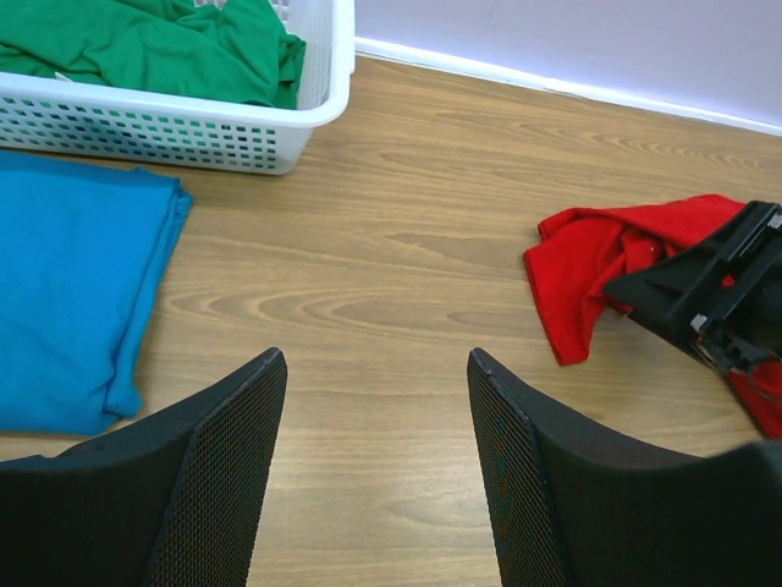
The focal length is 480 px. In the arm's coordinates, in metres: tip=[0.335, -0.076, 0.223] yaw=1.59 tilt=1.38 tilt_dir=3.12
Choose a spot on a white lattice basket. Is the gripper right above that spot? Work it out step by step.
White lattice basket: pixel (47, 115)
Spot straight below the gripper: (317, 469)
Offset right in the picture ≈ -0.208 m
Offset up in the picture ≈ 0.213 m
Picture right, in the arm's axes = (cos(yaw), sin(yaw)) = (cos(1.59), sin(1.59)) = (-0.019, 1.000)
Picture up, in the arm's axes = (-sin(yaw), cos(yaw)) = (-1.000, -0.019)
Move = offset right × picture right + offset up × picture up = -0.208 × (-0.019, 1.000) + 0.213 × (-1.000, -0.019) = (-0.209, -0.212) m
Goal = tip + move = (0.335, -0.076) + (-0.209, -0.212) = (0.126, -0.288) m
Length of the move = √((-0.209)² + (-0.212)²) = 0.298 m
Lined up (within 0.02 m)? 0.298 ≥ 0.02, so no
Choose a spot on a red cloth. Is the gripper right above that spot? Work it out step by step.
Red cloth: pixel (590, 245)
Spot straight below the gripper: (317, 469)
Offset right in the picture ≈ 0.231 m
Offset up in the picture ≈ 0.199 m
Picture right, in the arm's axes = (cos(yaw), sin(yaw)) = (cos(1.59), sin(1.59)) = (-0.019, 1.000)
Picture up, in the arm's axes = (-sin(yaw), cos(yaw)) = (-1.000, -0.019)
Move = offset right × picture right + offset up × picture up = 0.231 × (-0.019, 1.000) + 0.199 × (-1.000, -0.019) = (-0.203, 0.227) m
Goal = tip + move = (0.335, -0.076) + (-0.203, 0.227) = (0.132, 0.151) m
Length of the move = √((-0.203)² + 0.227²) = 0.305 m
Lined up (within 0.02 m)? 0.305 ≥ 0.02, so no
